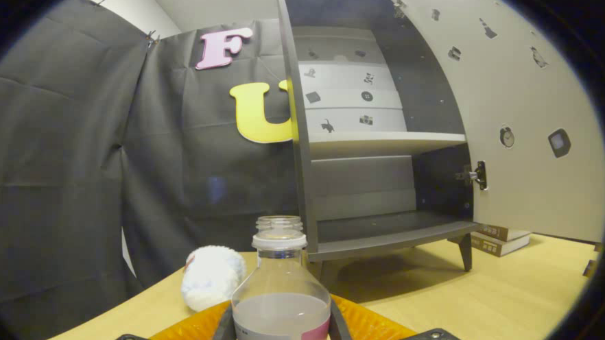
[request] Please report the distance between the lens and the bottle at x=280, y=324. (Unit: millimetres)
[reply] I'd estimate 73 mm.
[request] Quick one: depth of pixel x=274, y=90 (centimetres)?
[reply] Maybe 39.8 cm.
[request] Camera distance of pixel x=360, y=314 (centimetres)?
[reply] Pixel x=360, y=314 sits about 9.1 cm away.
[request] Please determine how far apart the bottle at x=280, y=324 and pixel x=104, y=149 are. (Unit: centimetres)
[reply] Somewhere around 45.0 cm.
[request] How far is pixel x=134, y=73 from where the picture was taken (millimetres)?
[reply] I'd estimate 373 mm.
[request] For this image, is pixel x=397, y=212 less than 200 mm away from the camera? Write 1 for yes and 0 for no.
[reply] 0
